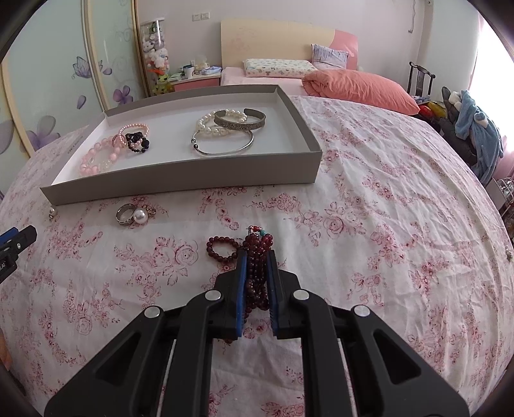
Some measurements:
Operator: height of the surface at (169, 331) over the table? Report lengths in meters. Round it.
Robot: 0.05 m
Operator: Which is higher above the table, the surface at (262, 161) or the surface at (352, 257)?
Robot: the surface at (262, 161)
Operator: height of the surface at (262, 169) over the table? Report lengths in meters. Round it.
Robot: 0.02 m
